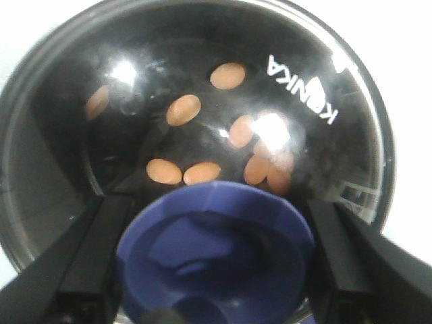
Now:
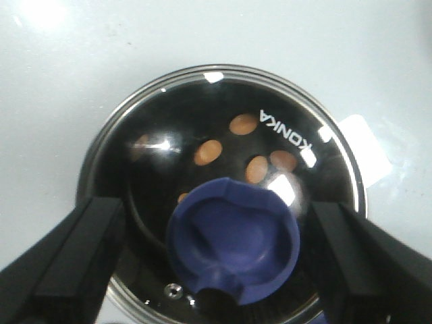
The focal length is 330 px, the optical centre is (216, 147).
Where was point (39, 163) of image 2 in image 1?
out of view
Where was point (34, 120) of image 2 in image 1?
out of view
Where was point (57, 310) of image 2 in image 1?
on the gripper
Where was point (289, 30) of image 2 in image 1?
out of view
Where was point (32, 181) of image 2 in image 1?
out of view
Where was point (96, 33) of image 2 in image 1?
out of view
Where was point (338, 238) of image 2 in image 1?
on the gripper
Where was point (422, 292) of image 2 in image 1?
on the gripper
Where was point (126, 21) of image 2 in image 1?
out of view
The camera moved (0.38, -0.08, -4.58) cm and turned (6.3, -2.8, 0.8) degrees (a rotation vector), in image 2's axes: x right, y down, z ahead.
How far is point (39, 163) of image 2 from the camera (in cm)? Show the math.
In image 1: out of view, so can't triangulate
Estimated depth ≈ 28.2 cm
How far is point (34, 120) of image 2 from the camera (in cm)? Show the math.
In image 1: out of view, so can't triangulate
Estimated depth ≈ 27.8 cm
